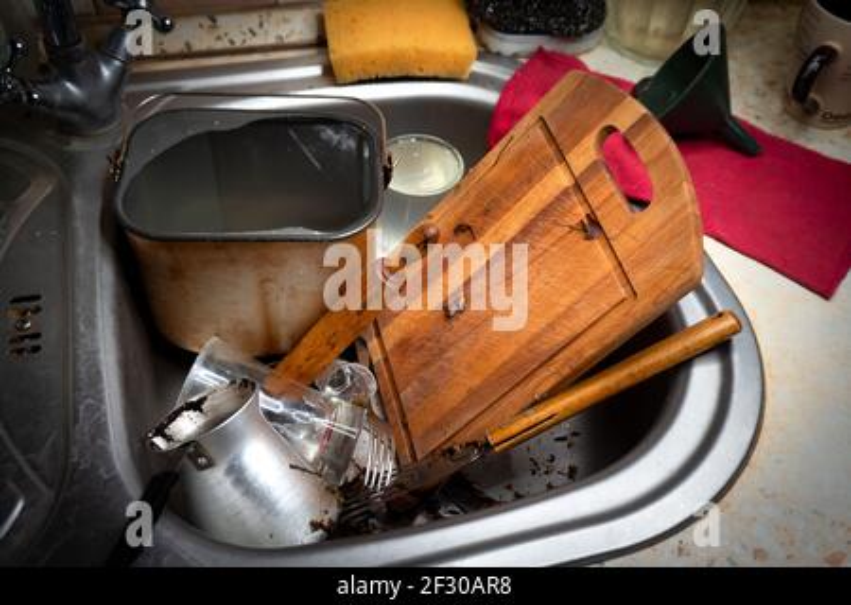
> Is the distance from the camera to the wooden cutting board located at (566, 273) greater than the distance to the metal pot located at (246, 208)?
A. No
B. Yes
A.
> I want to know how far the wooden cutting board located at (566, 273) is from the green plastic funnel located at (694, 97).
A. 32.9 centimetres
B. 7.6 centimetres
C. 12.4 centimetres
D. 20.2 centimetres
D.
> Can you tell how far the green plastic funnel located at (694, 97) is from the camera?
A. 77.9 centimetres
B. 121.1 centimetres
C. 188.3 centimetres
A.
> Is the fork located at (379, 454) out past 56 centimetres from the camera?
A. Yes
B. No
A.
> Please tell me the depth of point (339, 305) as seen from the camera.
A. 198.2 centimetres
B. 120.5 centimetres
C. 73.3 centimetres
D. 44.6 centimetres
C.
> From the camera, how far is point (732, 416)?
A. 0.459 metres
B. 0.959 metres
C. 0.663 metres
C.
